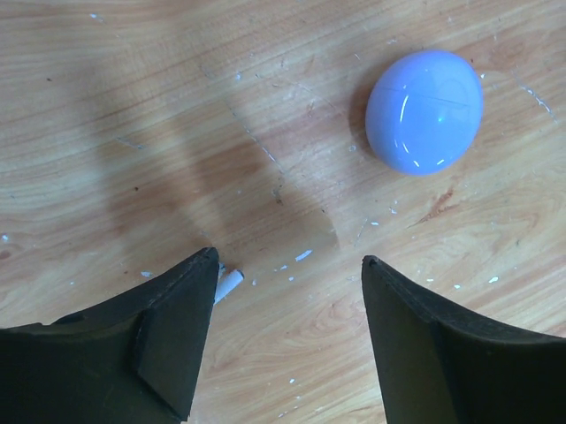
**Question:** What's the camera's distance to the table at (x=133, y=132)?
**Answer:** 12.5 cm

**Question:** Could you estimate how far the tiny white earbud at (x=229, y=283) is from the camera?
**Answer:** 15.8 cm

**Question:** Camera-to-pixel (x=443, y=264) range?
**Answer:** 19.1 cm

